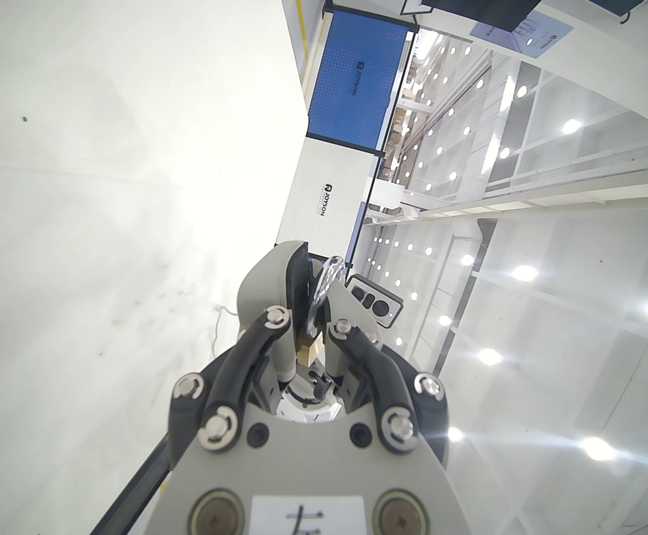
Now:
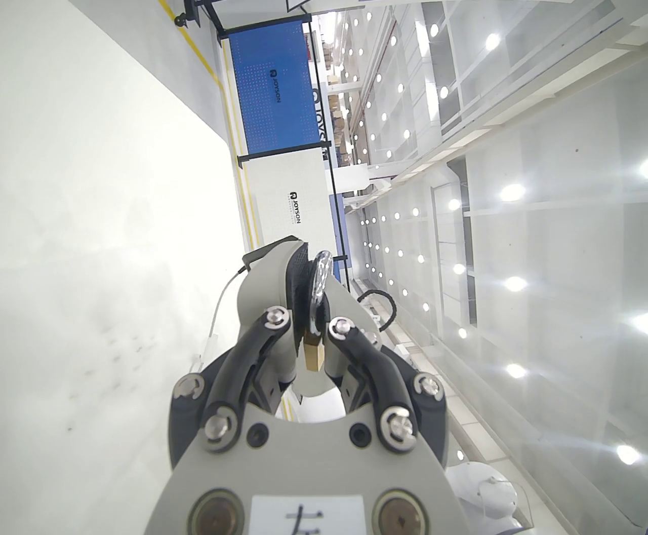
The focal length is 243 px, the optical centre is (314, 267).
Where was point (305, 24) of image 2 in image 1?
[410, 33]
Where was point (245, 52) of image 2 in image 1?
[342, 34]
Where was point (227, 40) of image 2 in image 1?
[330, 15]
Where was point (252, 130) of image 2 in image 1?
[315, 109]
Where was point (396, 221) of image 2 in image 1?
[406, 251]
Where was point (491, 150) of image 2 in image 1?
[523, 225]
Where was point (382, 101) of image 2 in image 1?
[444, 135]
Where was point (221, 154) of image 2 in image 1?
[302, 129]
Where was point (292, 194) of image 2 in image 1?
[327, 186]
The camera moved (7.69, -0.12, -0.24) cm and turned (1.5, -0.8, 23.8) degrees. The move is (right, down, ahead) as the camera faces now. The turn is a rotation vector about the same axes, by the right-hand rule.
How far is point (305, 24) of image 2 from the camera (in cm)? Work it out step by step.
In image 1: (410, 33)
Lens distortion: too large to triangulate
Estimated depth: about 273.8 cm
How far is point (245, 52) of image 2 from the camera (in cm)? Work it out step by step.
In image 1: (342, 34)
Lens distortion: too large to triangulate
Estimated depth: about 278.8 cm
